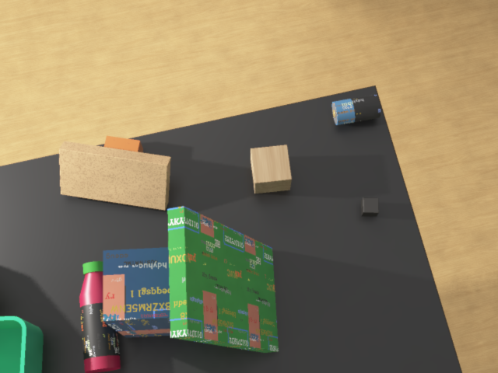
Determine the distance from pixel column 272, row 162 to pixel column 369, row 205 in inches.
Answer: 5.6in
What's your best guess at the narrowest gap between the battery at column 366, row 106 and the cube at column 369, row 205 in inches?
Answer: 4.3in
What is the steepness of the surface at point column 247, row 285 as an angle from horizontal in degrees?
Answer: 66 deg
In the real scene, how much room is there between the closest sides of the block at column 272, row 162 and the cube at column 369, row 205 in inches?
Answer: 3.9in
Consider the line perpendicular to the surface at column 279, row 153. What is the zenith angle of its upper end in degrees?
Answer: 0 deg
